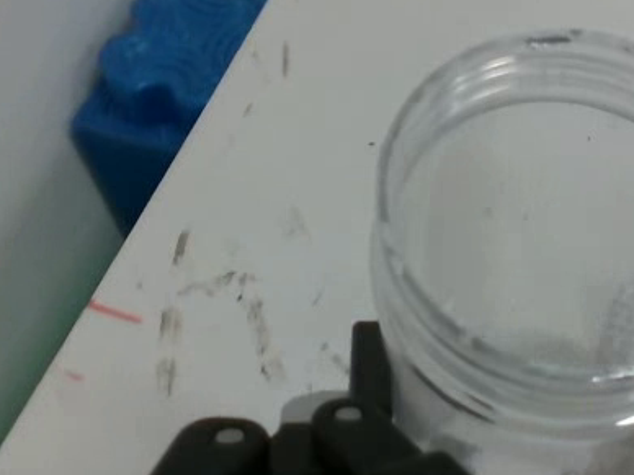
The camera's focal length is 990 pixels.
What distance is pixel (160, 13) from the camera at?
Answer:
I'd estimate 73.6 centimeters.
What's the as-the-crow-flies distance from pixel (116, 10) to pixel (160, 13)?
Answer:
Best guess: 3.5 centimeters.
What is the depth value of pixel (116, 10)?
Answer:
Looks like 74.6 centimeters.
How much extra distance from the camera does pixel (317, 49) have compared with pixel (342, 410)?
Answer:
49.3 centimeters.
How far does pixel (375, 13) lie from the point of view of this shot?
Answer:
Maybe 65.5 centimeters.
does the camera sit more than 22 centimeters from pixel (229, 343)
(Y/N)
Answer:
Y
